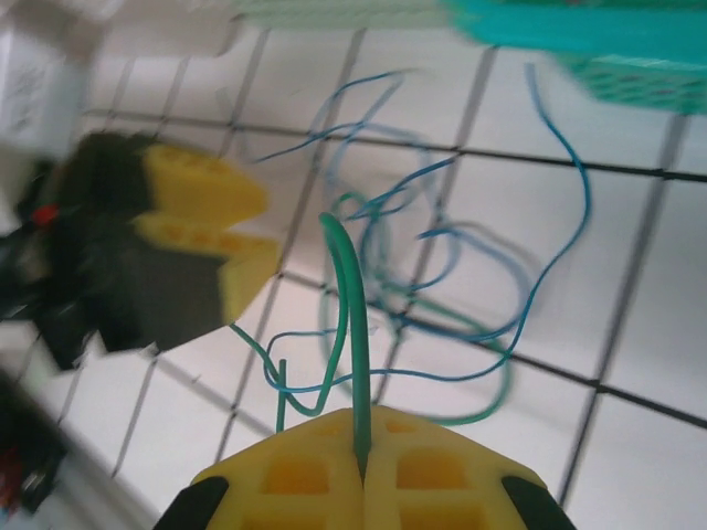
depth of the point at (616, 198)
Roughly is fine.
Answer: 20cm
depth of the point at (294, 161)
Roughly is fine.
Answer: 31cm
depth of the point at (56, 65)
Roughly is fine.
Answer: 13cm
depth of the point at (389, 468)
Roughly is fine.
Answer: 7cm
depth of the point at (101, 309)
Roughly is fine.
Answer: 17cm
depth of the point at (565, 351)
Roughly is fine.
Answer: 20cm
